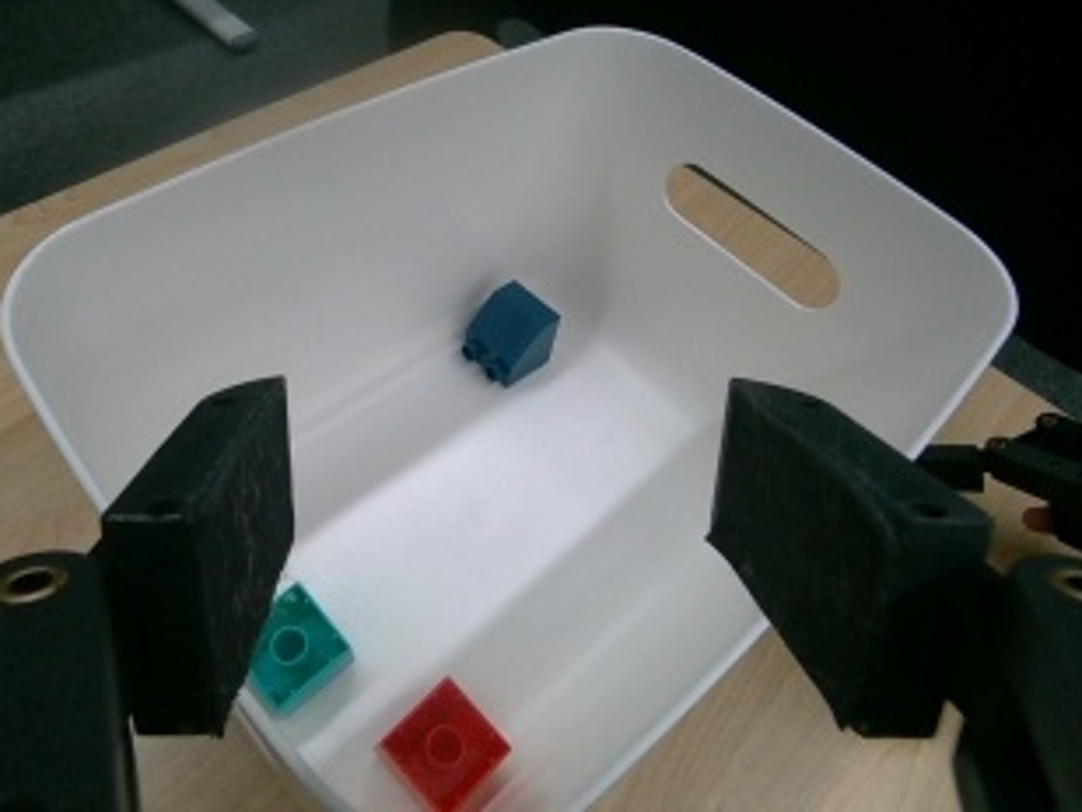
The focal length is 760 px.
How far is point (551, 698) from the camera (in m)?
0.282
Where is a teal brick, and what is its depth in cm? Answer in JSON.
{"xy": [299, 645], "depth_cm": 26.7}
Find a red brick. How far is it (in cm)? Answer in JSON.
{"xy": [442, 740], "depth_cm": 25.6}
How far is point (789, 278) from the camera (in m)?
0.438
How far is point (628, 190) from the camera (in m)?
0.331
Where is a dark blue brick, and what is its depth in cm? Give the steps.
Pixel: (512, 334)
Edges: (485, 368), (540, 299)
Span in pixels = √((540 - 485)² + (368 - 299)²) = 88 px
True span ≈ 4.0 cm
Distance from the camera = focal length · true span / span in pixels = 760 · 4.0 / 88 = 34.5 cm
